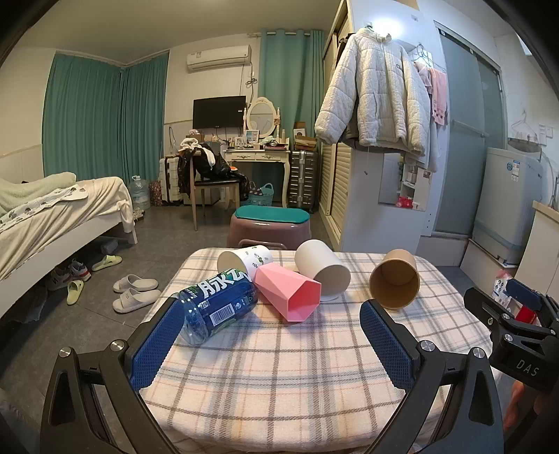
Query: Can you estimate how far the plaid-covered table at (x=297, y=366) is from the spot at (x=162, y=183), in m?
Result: 2.88
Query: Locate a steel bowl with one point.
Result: no steel bowl visible
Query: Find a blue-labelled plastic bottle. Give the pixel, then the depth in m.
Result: (x=217, y=307), 0.24 metres
